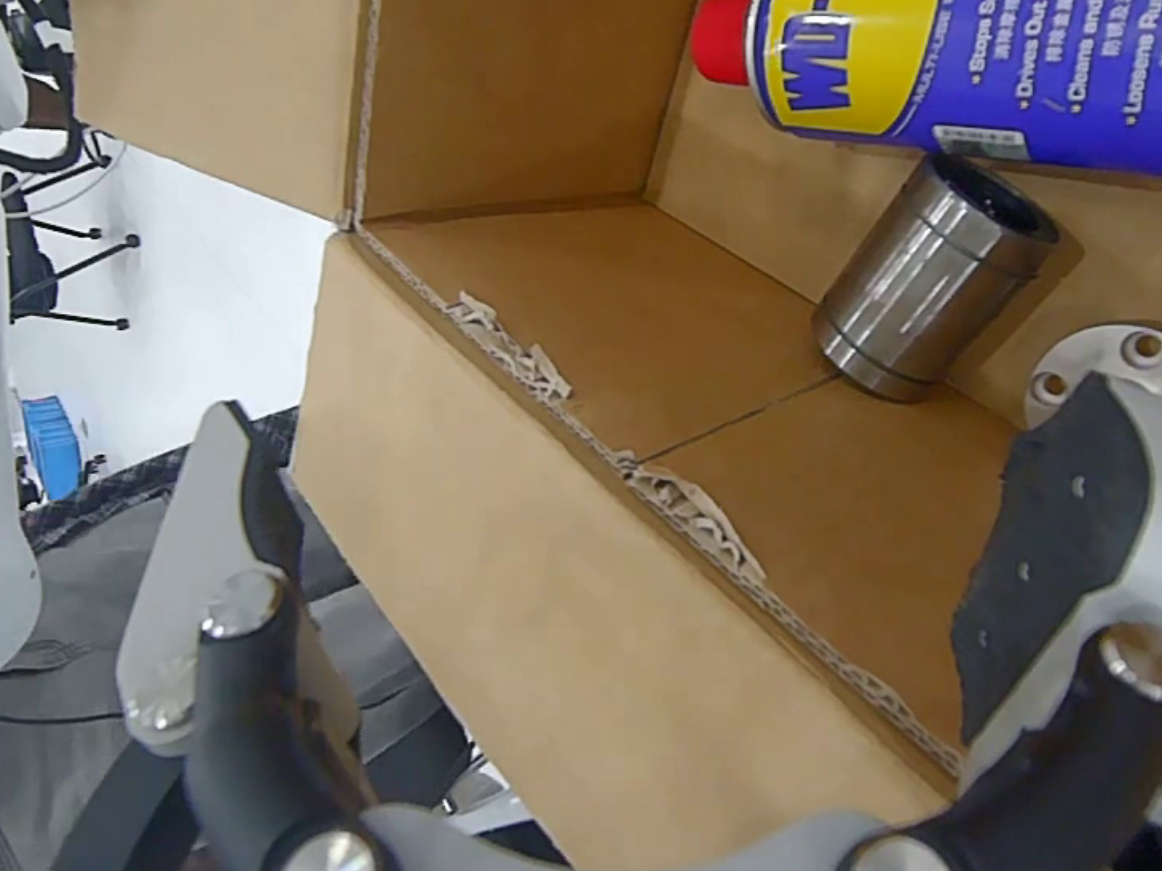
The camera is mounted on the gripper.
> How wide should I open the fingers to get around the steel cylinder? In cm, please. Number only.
5
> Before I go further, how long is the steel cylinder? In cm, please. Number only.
8
